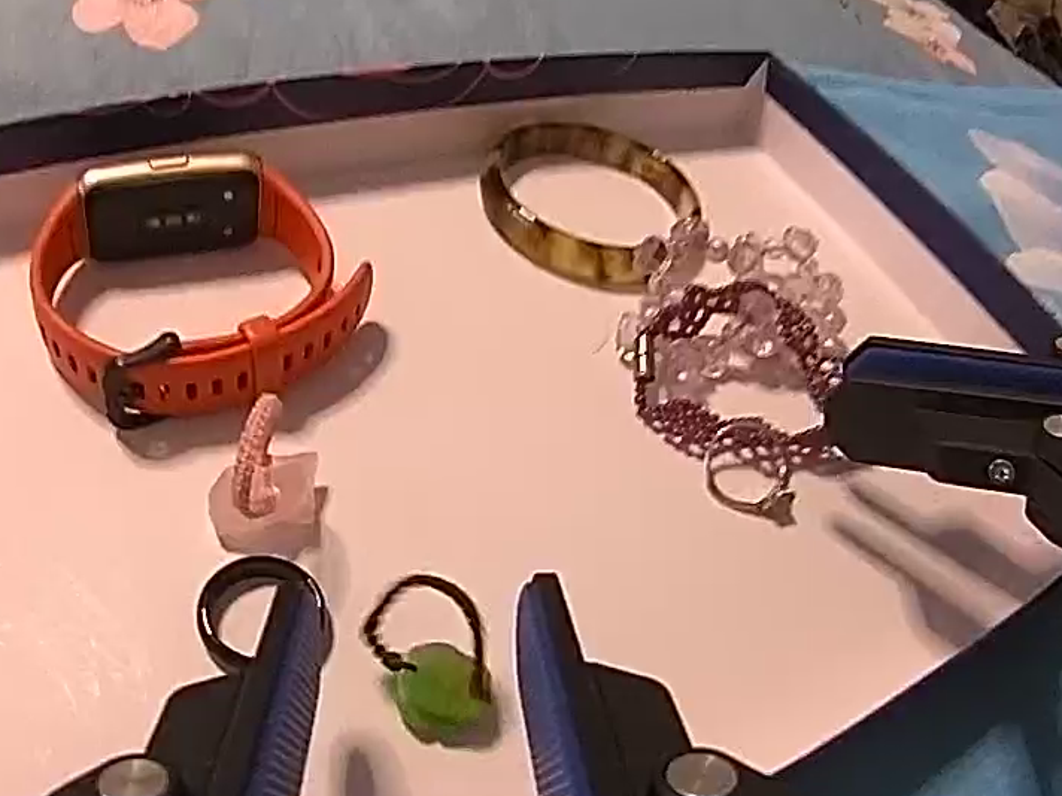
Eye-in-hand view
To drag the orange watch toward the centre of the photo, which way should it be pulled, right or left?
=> Right.
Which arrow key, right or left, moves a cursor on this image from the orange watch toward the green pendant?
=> Right.
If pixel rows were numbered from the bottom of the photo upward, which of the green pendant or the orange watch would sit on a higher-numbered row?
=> The orange watch.
